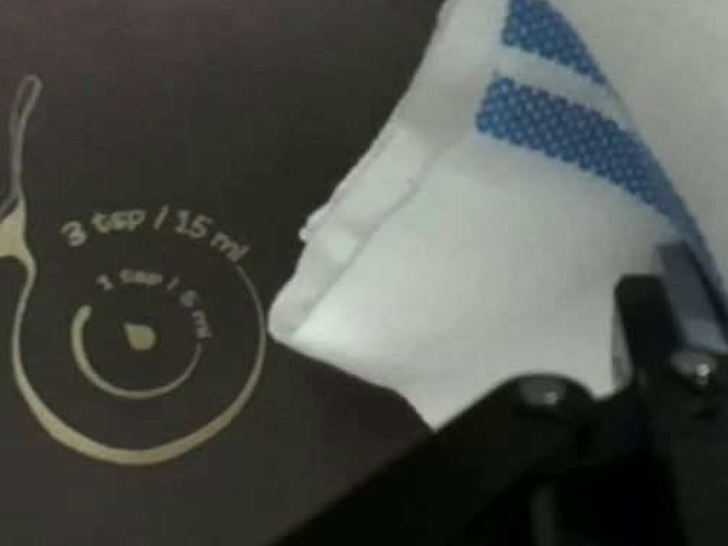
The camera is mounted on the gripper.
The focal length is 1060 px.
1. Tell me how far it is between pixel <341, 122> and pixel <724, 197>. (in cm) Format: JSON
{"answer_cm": 12.7}
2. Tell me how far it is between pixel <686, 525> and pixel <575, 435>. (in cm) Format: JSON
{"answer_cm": 2.3}
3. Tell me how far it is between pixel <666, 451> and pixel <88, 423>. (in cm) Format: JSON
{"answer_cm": 19.0}
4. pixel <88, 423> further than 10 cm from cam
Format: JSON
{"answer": true}
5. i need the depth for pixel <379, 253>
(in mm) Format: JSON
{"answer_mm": 193}
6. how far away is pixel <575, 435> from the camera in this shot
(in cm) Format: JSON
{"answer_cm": 11.3}
